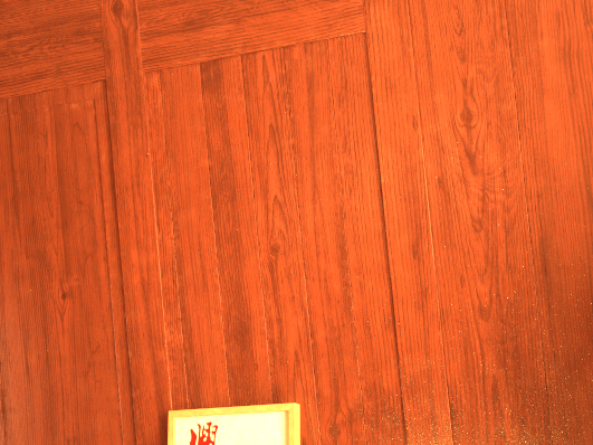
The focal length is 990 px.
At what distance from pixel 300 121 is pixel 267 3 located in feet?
1.17

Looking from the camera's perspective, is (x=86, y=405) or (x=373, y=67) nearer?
(x=373, y=67)

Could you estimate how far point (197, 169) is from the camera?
290 centimetres

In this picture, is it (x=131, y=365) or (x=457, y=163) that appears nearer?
(x=457, y=163)

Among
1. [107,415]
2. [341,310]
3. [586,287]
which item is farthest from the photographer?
[107,415]

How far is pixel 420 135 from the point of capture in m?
2.70

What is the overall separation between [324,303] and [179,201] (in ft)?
1.75

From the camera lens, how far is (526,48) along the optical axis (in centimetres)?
264

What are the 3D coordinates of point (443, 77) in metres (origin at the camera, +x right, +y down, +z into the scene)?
(0.40, -0.39, 2.70)

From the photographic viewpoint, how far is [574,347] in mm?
2547

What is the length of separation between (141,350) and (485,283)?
3.36 feet

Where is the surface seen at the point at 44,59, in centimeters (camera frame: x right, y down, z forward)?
(-78, -50, 307)

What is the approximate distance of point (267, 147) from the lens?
112 inches

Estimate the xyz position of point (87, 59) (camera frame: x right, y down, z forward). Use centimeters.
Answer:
(-64, -49, 303)

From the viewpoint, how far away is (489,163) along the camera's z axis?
8.68ft

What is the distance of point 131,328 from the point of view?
115 inches

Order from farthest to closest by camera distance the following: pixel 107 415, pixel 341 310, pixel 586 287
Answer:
pixel 107 415, pixel 341 310, pixel 586 287

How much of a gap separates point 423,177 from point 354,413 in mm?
674

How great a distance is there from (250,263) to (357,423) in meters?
0.55

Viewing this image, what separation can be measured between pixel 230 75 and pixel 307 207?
1.49ft

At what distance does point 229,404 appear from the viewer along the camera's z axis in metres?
2.82

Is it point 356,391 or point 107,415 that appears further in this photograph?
point 107,415

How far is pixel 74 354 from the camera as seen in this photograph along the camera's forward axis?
117 inches
